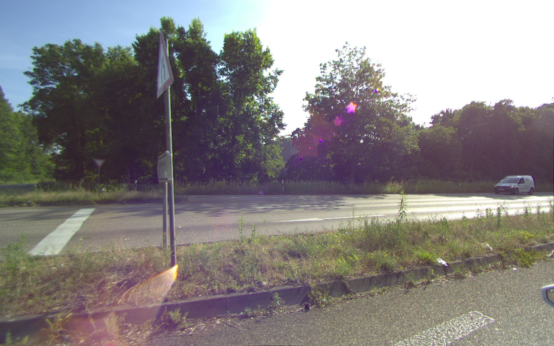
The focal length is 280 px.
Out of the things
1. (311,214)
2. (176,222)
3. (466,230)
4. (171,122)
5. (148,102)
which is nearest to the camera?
(466,230)

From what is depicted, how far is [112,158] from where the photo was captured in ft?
88.0

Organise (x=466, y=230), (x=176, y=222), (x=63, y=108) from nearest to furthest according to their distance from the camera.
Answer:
1. (x=466, y=230)
2. (x=176, y=222)
3. (x=63, y=108)

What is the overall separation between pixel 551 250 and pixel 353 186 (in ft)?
58.3

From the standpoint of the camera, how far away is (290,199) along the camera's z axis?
50.2 feet

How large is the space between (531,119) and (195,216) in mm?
52603

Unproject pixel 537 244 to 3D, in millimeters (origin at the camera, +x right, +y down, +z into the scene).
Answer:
(5420, 1403, 5947)

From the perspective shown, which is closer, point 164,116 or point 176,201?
point 176,201

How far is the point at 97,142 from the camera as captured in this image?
30.7m

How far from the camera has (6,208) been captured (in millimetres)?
9469

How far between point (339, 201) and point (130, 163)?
72.2ft

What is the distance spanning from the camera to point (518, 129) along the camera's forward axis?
38567mm

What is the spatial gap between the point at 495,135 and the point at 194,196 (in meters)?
43.2

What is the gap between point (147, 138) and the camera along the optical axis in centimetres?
2510

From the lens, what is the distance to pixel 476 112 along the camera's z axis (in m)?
38.8

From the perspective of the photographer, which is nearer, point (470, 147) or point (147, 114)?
point (147, 114)

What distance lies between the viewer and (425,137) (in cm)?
3467

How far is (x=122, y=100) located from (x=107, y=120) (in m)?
6.83

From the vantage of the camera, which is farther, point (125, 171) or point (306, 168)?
point (306, 168)

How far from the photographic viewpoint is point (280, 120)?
2575cm

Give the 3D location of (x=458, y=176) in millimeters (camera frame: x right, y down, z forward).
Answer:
(22058, 162, 34900)

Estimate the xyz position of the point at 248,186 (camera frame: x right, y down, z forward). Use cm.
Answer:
(-225, 81, 2099)

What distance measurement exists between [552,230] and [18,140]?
3871 inches
